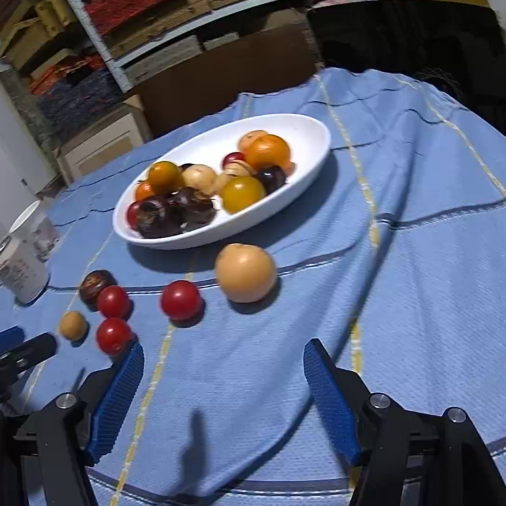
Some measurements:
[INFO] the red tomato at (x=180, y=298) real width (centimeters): 3
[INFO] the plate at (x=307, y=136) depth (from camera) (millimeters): 300
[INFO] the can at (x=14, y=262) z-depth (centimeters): 32
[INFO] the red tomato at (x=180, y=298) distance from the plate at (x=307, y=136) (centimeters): 24
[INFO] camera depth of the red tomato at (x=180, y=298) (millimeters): 199
